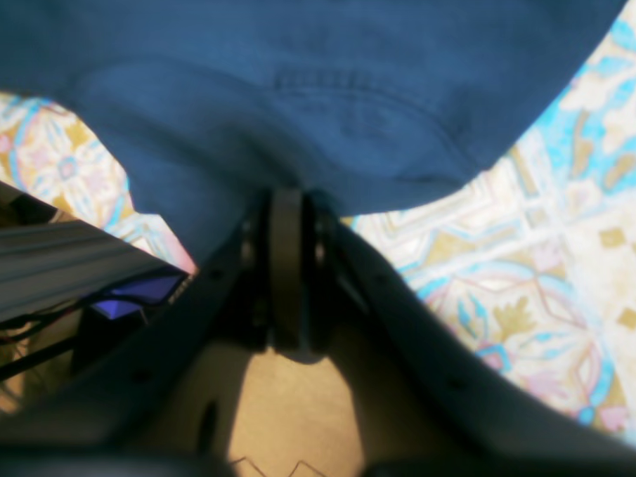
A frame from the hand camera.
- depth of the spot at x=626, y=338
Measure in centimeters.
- Approx. 16.4 cm
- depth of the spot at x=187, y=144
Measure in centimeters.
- Approx. 16.9 cm
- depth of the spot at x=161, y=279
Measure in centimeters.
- Approx. 50.0 cm
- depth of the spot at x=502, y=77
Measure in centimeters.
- Approx. 14.4 cm
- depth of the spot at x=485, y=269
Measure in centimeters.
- Approx. 17.2 cm
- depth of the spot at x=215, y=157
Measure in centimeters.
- Approx. 16.8 cm
